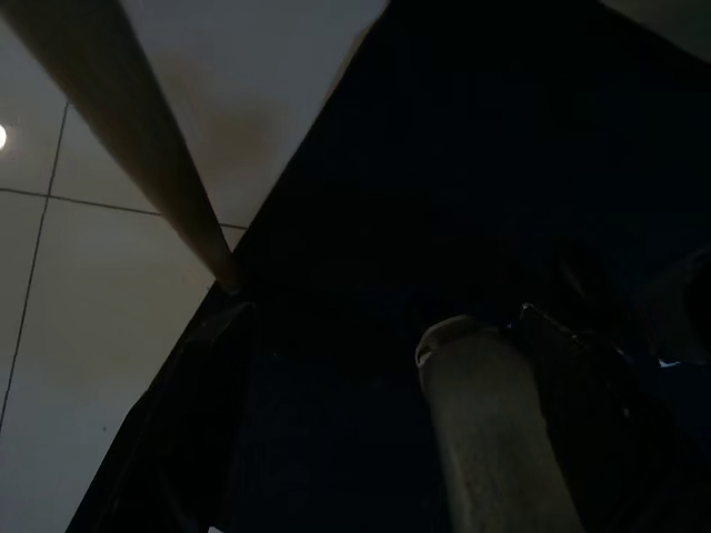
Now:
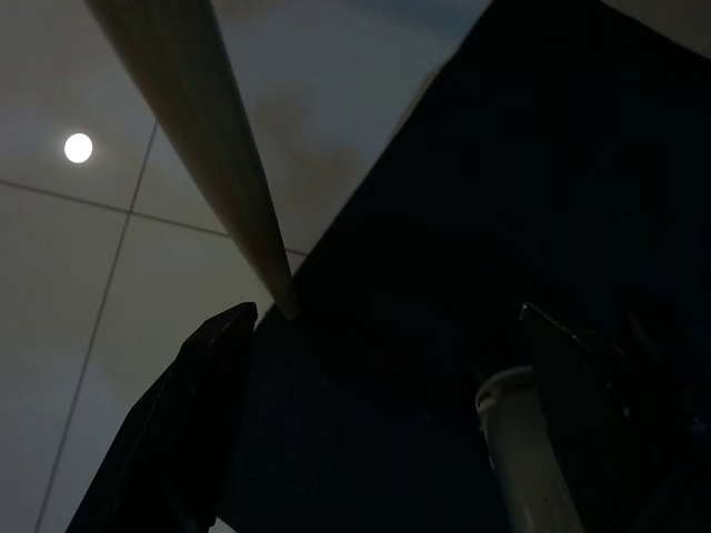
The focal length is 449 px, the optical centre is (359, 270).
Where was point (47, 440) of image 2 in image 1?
out of view
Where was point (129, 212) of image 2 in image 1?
[47, 196]
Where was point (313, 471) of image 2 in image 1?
[270, 446]
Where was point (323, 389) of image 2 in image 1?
[273, 363]
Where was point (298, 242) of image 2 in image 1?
[234, 216]
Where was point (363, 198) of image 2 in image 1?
[299, 166]
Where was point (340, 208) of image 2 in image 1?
[276, 178]
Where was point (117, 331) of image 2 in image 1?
[46, 325]
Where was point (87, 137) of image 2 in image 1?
out of view
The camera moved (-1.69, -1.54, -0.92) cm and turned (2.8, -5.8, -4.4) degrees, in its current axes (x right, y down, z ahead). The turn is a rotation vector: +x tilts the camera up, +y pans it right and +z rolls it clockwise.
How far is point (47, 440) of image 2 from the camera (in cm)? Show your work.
Same point in image 1: out of view, so can't triangulate
Depth by eye ~ 67.7 cm
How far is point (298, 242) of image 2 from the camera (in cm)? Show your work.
Same point in image 1: (234, 216)
Lens distortion: small
Corrected for the turn = (234, 216) rotated by (-2.8, 5.8, 4.4) degrees = (286, 232)
Parallax in x = 286 - 298 = -12 px
Pixels from centre = 286 - 359 = -73 px
Depth = (focal length * move right - pixels from centre * move ahead) / parallax = (449 * (-1.69) - (-73) * (-0.92)) / (-12) = (-758.81 - 67.16) / (-12) = -825.97 / (-12) = 68.8 cm
